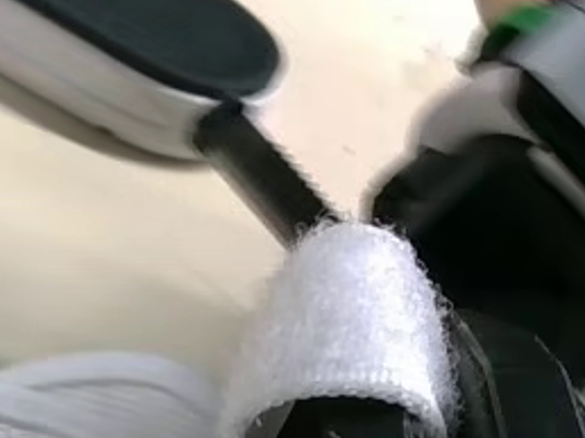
**How far is point (x=325, y=357) from where the picture was taken? No need to be exact.**
3 inches

**Which one is closer up, point (x=570, y=212) or point (x=427, y=30)?**
point (x=570, y=212)

**For this photo, is point (x=427, y=380) or point (x=28, y=407) closer to the camera?**
point (x=427, y=380)

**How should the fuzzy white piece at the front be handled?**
Hold it gently, since its fuzzy loops could snag or fray.

**What's the camera's distance to the spot at (x=338, y=305)? No need to be exact.**
3 inches

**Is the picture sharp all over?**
No, much of it is blurry

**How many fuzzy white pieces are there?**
Just one

